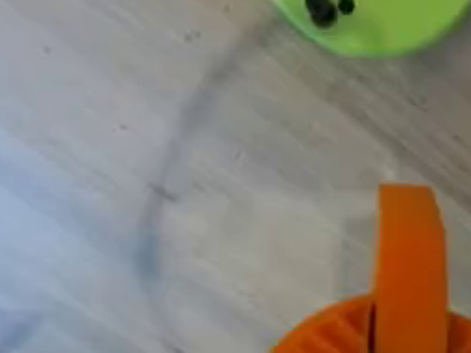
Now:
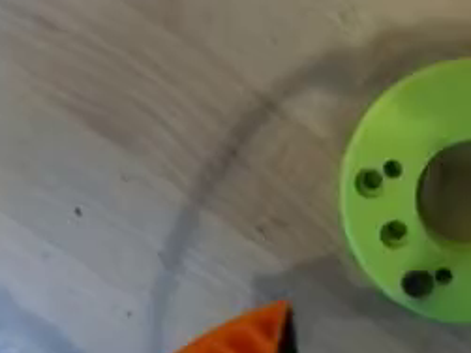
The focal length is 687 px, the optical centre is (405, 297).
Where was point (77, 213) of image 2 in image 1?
out of view
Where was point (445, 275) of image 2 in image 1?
[348, 4]
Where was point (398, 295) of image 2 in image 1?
[304, 26]
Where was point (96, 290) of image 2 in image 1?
[13, 21]
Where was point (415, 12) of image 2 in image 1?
out of view
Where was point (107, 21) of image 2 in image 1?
out of view
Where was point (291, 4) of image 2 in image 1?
out of view
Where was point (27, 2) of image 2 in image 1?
out of view
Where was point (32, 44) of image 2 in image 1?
out of view
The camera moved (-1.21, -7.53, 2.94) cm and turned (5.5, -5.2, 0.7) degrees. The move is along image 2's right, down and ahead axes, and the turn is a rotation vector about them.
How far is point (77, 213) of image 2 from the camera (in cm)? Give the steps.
Match in image 1: out of view, so can't triangulate
Depth ≈ 24.8 cm
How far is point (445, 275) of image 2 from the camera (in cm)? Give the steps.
Match in image 1: (348, 4)
Lens distortion: small
Without the rotation = (348, 4) rotated by (-5.5, 5.2, -0.7) degrees = (408, 80)
Shift in y = 80 - 275 = -195 px
Pixels from centre = 80 - 297 = -217 px
Depth = (focal length * move down - pixels from centre * move ahead) / shift = (687 * (-7.53) - (-217) * 2.94) / (-195) = (-5173.11 - (-637.98)) / (-195) = -4535.13 / (-195) = 23.3 cm
